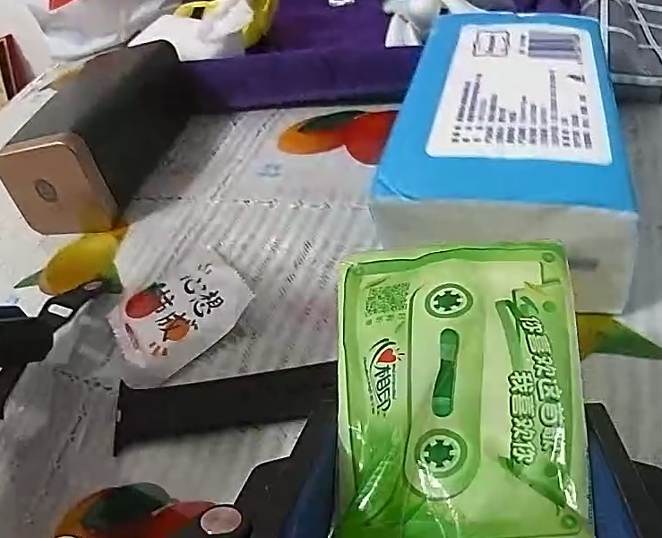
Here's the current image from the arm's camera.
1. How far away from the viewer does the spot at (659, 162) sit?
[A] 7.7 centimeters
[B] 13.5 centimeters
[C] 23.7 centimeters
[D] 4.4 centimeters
[C] 23.7 centimeters
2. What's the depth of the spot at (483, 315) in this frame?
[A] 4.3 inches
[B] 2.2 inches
[A] 4.3 inches
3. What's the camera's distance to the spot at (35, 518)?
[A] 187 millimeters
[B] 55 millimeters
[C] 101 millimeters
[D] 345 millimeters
[A] 187 millimeters
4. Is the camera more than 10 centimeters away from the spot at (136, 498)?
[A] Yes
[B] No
[A] Yes
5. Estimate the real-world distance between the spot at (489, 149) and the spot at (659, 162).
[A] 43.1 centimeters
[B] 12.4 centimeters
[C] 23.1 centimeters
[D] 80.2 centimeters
[B] 12.4 centimeters
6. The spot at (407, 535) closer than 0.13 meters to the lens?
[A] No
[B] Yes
[B] Yes
